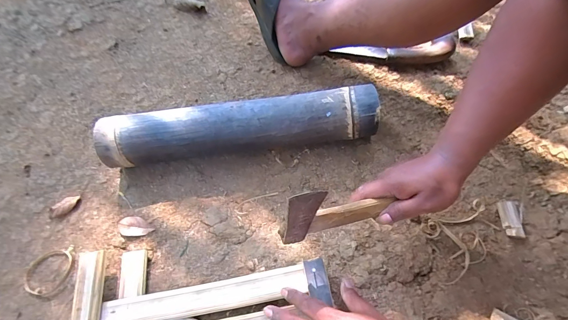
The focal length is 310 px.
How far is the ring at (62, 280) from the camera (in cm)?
47.9
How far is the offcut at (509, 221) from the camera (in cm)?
48.0
